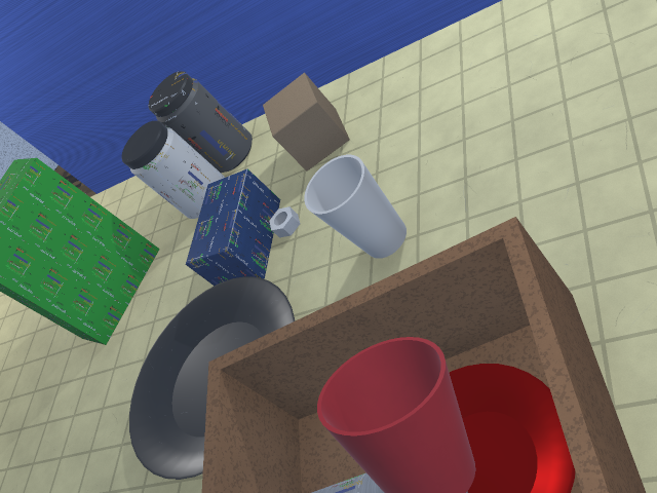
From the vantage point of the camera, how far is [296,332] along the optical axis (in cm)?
60.9

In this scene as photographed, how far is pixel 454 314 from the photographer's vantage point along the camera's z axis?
1.976 feet

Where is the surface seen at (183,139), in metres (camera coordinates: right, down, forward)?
(-0.200, -0.148, 1.002)

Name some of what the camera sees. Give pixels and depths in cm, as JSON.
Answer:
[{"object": "jar", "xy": [169, 166], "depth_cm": 95.6}, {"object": "box", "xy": [305, 122], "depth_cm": 89.1}, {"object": "nut", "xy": [284, 222], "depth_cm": 87.8}]

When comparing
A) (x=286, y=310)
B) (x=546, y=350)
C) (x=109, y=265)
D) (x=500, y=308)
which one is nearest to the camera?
(x=546, y=350)

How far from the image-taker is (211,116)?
0.990 meters

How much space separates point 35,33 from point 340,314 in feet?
3.652

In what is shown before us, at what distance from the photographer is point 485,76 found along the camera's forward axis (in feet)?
2.746

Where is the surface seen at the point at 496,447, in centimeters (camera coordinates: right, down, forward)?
(13.2, 15.8, 57.3)

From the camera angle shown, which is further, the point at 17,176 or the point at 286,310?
the point at 17,176

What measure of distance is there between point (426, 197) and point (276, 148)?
30.2 cm

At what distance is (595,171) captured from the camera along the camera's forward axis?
26.46 inches

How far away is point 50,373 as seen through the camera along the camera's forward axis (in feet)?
3.398

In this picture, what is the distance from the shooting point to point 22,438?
3.240 feet

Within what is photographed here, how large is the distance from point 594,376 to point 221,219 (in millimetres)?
484

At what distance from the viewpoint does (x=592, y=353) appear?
568 millimetres

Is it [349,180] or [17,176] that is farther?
[17,176]
